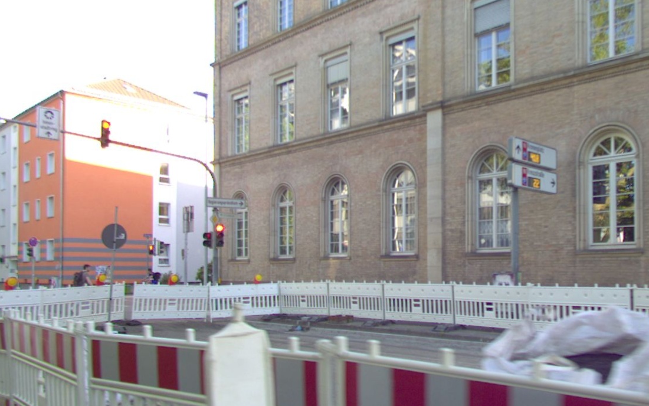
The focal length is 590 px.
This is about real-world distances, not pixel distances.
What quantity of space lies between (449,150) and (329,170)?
18.2ft

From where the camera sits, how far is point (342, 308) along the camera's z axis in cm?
1617

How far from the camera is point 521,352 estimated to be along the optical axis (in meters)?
10.7

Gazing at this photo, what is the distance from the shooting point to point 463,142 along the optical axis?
15975 millimetres

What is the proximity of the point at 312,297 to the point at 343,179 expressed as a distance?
4.68m

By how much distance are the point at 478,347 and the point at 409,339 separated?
1944 millimetres

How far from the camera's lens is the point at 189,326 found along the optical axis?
1690cm

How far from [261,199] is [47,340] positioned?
36.0 feet

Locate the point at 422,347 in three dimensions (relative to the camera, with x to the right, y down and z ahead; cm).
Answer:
(204, 293, 1193)

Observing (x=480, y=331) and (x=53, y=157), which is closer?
(x=480, y=331)

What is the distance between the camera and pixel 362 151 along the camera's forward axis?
64.0ft

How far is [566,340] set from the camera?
10.9 m

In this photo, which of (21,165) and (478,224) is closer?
(478,224)

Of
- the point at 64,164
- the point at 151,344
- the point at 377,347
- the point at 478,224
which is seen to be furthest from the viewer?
the point at 64,164

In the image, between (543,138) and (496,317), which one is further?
(543,138)

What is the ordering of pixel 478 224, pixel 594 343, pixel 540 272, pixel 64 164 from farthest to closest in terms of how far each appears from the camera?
pixel 64 164 → pixel 478 224 → pixel 540 272 → pixel 594 343

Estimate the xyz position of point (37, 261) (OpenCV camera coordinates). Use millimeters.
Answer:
(-19243, 3952, 42863)

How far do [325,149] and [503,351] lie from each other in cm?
1158

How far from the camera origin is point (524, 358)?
10077mm

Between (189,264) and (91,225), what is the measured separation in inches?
276

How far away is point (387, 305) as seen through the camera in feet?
48.9

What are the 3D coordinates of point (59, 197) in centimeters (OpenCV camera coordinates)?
(-1640, -19, 3978)

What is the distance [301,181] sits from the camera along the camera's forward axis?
21897mm
